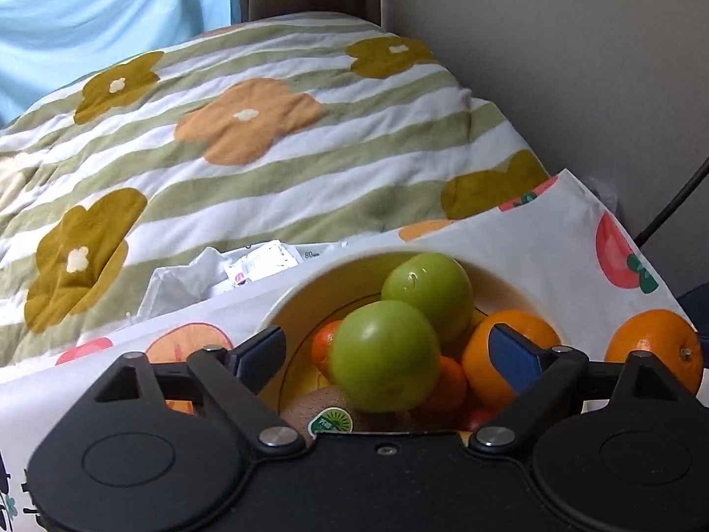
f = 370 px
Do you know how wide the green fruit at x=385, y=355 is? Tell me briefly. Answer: About 2.1 inches, judging by the image.
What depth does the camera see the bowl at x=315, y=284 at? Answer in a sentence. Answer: That's 8.4 inches.
